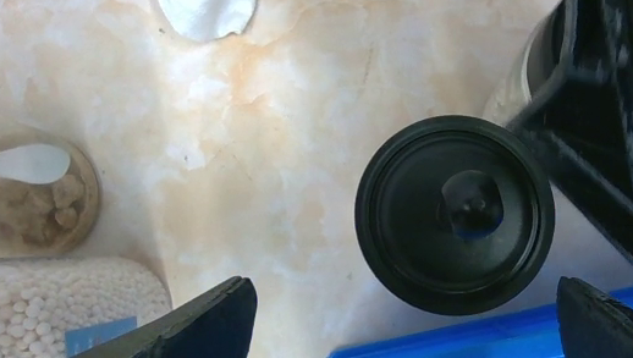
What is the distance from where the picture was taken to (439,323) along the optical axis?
0.255m

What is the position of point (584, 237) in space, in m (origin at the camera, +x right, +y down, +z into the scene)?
(0.136, 0.029, 0.250)

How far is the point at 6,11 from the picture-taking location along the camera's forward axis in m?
0.309

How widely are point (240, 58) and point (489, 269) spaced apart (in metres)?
0.187

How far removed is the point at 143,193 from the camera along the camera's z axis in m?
0.285

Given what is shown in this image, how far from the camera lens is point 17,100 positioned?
30.1 cm

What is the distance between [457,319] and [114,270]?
16.1cm

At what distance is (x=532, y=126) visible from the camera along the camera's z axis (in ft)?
0.536

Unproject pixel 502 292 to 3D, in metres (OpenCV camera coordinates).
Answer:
(0.056, 0.034, 0.151)

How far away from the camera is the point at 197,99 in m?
0.288

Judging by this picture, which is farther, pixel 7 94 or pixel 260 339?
pixel 7 94

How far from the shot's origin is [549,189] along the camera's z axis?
150 millimetres

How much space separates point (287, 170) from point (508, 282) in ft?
0.491

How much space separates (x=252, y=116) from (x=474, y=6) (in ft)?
0.424

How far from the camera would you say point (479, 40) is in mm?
272

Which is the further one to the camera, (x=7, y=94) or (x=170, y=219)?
(x=7, y=94)

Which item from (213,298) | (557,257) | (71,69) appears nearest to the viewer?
(213,298)

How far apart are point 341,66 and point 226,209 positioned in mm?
94

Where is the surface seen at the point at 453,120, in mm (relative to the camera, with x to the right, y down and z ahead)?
(42, -18, 158)

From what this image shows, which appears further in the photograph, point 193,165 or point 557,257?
point 193,165

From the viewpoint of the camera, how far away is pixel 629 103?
0.334 ft

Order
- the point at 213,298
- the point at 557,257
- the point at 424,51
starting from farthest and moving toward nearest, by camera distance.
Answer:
the point at 424,51, the point at 557,257, the point at 213,298

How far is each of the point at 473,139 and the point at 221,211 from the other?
15.7 centimetres
